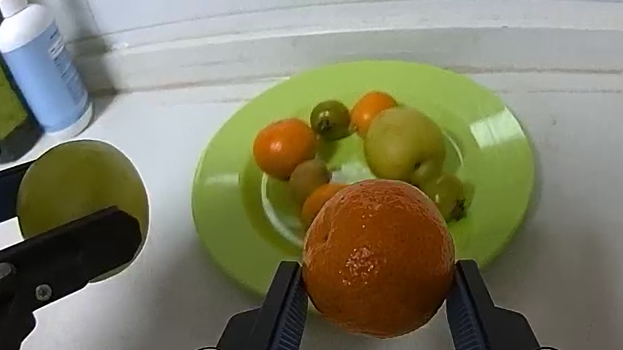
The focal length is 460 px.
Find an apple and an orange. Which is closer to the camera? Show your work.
Apple: at (405, 145), depth ≈ 26.4 cm
Orange: at (380, 243), depth ≈ 10.3 cm
Comparison: 10.3 < 26.4
Closer: orange
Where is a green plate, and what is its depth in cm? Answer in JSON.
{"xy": [247, 213], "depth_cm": 28.2}
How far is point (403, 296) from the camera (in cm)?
10.1
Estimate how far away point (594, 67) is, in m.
0.37
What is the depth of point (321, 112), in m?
0.32
